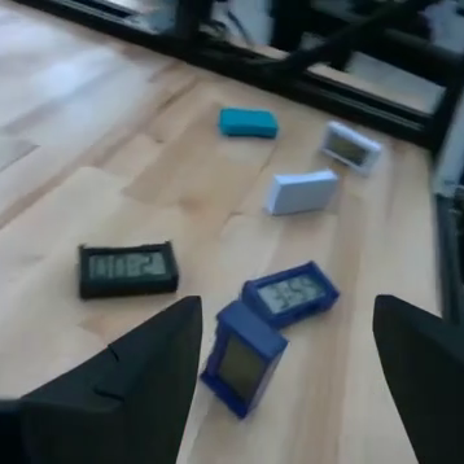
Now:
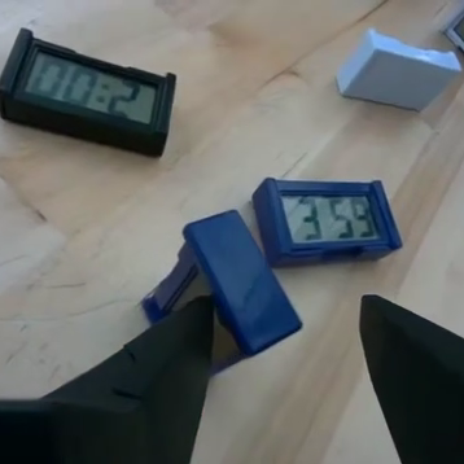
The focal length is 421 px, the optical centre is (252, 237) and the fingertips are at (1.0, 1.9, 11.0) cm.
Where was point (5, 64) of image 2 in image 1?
[74, 268]
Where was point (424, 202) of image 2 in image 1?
[348, 264]
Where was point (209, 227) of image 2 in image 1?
[229, 311]
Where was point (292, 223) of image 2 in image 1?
[269, 302]
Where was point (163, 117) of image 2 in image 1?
[172, 266]
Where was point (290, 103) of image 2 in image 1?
[242, 231]
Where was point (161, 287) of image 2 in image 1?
[209, 359]
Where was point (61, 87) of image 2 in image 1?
[109, 270]
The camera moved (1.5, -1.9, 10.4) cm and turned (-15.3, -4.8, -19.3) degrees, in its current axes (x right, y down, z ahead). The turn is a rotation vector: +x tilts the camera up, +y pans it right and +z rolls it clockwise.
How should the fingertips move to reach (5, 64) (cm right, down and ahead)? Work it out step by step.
In image 1: (74, 268)
Lens distortion: small
Without the rotation = (74, 268) rotated by (15.3, 4.8, 19.3) degrees = (127, 102)
Shift in x = 127 − 5 = 122 px
Pixels from centre = 127 − 252 = -125 px
Depth = (focal length × move right − pixels from centre × move ahead) ÷ shift = (421 × 1.5 − (-125) × 10.4) ÷ 122 = (631.5 − (-1300)) ÷ 122 = 1931.5 ÷ 122 = 15.8 cm
Right of the camera ≈ -9.4 cm
Down from the camera ≈ -6.6 cm
Offset = (right, down, depth) − fingertips = (-9.4, -6.6, 15.8) − (1.0, 1.9, 11.0) = (-10.4, -8.5, 4.8) cm
If I closed now, would that point be between the fingertips? no
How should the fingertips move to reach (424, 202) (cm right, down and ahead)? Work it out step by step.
In image 1: (348, 264)
Lens distortion: small, but there's too little parallax to triangulate reliably
Depth ≈ 22.9 cm
Right of the camera = (x − centre x) × depth ÷ focal length = (424 − 252) × 22.9 ÷ 421 = 9.4 cm
Down from the camera = (y − centre y) × depth ÷ focal length = (202 − 237) × 22.9 ÷ 421 = -1.9 cm
Offset = (right, down, depth) − fingertips = (9.4, -1.9, 22.9) − (1.0, 1.9, 11.0) = (8.4, -3.8, 11.9) cm
If I closed now, would that point be between the fingertips? no
